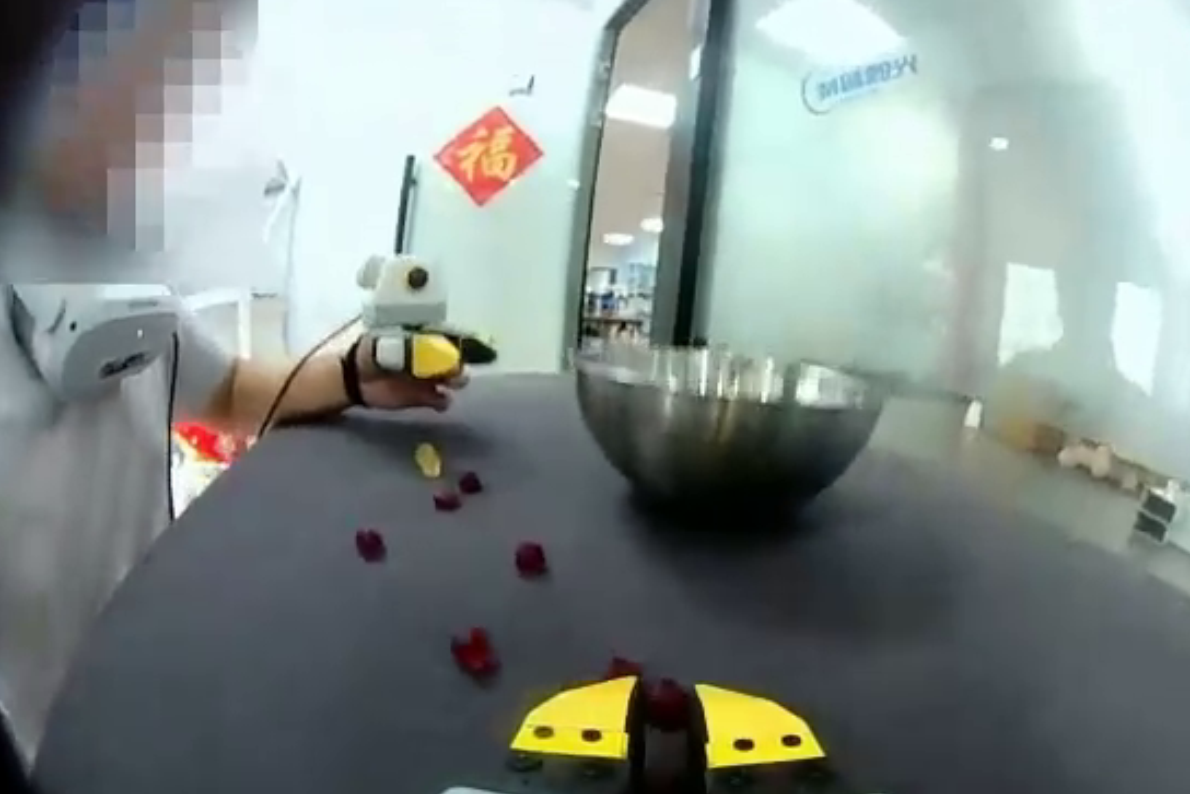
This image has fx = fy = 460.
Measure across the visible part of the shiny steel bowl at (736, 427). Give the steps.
Actual size ≈ 15.6 cm
Edge pixels: (585, 422), (866, 440)
Size in the image = sqrt((866 - 585)^2 + (440 - 422)^2) = 282 px
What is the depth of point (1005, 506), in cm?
36.6
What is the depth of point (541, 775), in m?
0.063
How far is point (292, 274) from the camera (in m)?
1.369
